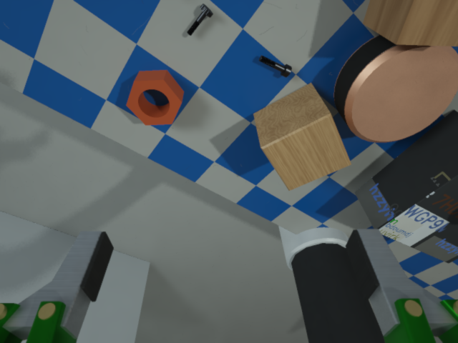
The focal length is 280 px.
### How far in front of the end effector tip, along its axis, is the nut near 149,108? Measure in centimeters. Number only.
14.8

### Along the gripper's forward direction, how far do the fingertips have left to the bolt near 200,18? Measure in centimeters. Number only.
15.6

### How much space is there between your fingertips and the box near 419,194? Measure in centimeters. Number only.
23.0

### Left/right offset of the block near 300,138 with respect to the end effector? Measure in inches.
right: 2.1

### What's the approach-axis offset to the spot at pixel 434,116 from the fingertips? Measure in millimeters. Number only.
131

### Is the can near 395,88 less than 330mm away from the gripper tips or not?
Yep.

